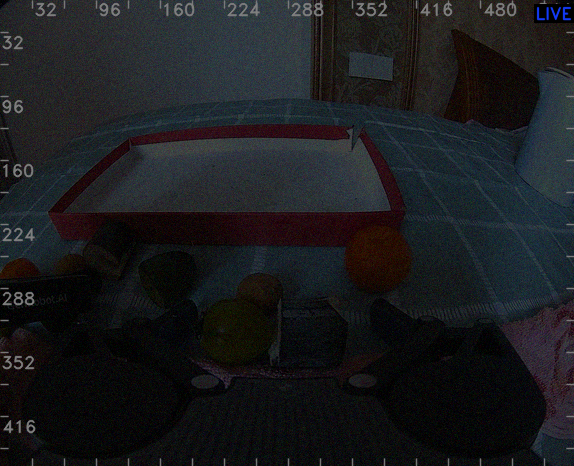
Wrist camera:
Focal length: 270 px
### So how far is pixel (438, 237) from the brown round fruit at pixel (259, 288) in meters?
0.164

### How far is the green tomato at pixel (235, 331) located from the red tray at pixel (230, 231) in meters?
0.087

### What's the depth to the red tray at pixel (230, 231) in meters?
0.187

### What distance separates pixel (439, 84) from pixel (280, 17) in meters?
0.708

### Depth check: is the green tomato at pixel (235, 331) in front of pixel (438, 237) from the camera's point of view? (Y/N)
Y

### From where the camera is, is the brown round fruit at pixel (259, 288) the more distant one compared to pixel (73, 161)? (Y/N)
N

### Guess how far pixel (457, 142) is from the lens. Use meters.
0.424

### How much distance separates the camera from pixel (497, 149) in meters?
0.437

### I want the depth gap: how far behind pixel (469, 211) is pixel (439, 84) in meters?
0.619

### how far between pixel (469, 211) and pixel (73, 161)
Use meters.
0.622

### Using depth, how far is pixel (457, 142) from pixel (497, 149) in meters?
0.142

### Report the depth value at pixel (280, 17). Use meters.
0.656

